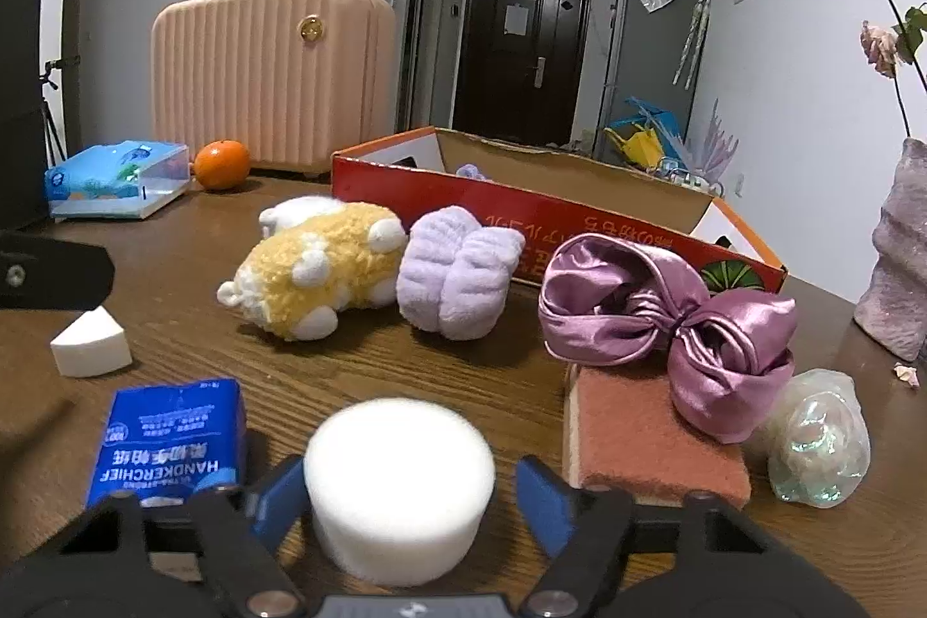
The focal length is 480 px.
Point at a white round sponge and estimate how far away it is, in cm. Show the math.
Position in the image: (399, 489)
Edges: (308, 492), (493, 492)
Span in the image = 493 - 308 = 185 px
Real span ≈ 4.7 cm
Distance from the camera = focal length * real span / span in the image = 480 * 4.7 / 185 = 12.2 cm
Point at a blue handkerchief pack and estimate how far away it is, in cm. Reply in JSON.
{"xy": [173, 441], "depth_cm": 14.9}
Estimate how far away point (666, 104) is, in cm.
234.5
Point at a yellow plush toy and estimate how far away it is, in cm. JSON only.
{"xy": [318, 274], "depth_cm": 22.8}
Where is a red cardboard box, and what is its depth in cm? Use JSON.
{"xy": [543, 210], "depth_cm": 29.2}
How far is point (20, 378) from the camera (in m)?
0.199
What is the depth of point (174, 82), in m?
0.494
